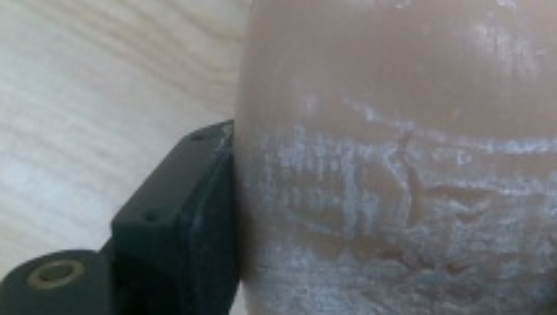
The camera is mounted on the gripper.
Q: Checking: how far is the point at <508, 144> from the point at <451, 219> (centimeters)?
A: 1.2 cm
Q: Which of the point at <157, 35> or the soap bar seen at <425, 154> is the shorter distance from the camera?
A: The soap bar seen at <425, 154>
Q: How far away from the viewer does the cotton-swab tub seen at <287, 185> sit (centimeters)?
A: Not in this picture
Q: For this image, determine the depth of the point at <532, 282>. (in centimeters)
A: 7.2 cm
